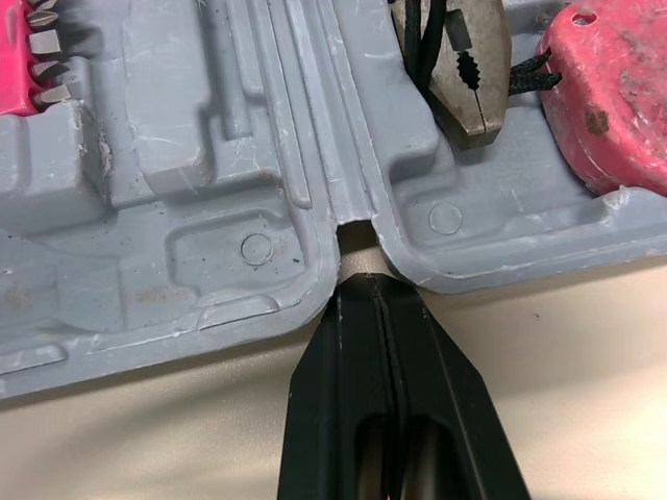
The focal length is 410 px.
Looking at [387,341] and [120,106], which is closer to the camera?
[387,341]

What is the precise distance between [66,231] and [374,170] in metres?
0.081

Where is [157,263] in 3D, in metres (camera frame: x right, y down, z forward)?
(-0.044, 0.003, 0.101)

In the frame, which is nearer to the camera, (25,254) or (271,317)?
(271,317)

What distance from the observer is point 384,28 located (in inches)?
3.99

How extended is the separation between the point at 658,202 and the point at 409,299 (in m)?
0.059

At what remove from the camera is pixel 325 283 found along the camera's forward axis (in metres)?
0.082

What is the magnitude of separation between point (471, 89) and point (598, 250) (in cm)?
4.7

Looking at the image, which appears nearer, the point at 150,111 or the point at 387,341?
the point at 387,341

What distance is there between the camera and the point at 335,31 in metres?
0.101

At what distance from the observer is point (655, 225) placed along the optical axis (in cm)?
8.3

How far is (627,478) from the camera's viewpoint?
0.092m

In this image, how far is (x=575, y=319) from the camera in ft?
0.319

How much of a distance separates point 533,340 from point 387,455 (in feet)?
0.177

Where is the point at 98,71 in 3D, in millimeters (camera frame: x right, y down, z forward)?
(-67, -51, 114)

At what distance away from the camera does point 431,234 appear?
10.1 cm

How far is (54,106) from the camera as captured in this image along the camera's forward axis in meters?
0.100

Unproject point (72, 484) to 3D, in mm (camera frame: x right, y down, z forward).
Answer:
(-60, 54, 92)

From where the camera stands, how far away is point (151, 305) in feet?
0.323

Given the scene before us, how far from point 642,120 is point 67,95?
140mm
